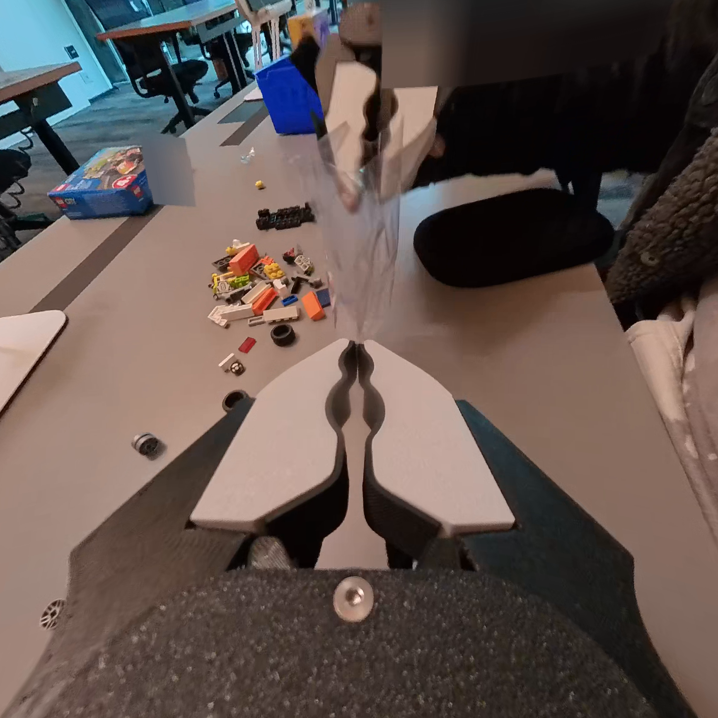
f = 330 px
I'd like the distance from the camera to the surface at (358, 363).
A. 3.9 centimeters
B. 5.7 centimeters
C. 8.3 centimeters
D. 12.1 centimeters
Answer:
D
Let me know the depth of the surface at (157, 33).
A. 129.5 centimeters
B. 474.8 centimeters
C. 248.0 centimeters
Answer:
C
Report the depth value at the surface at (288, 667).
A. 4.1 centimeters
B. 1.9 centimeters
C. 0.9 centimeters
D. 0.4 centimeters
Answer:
A
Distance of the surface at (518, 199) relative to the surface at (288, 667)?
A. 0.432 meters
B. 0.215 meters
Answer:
A
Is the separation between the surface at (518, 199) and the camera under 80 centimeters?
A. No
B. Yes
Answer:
B
